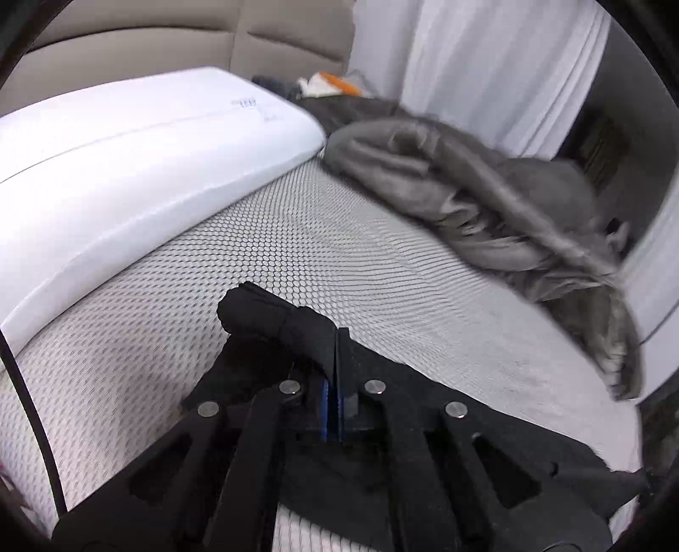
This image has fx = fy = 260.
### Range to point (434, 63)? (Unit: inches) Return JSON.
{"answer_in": 41.7}

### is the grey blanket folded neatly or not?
no, it's crumpled up in a loose heap.

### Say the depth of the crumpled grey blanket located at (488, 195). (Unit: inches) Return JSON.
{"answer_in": 16.4}

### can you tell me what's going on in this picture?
a black gripper is over a piece of black fabric on a pale mesh-textured surface, with a white cushion-like object on the left and a crumpled grey blanket at the back.

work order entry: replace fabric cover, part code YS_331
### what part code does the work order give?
the part code is YS_331.

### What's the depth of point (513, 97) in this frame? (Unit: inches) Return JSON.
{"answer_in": 39.0}

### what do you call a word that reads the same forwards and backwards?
it's called a palindrome, like 'level'.

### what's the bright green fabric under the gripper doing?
it's black, not green, and it's lying bunched up

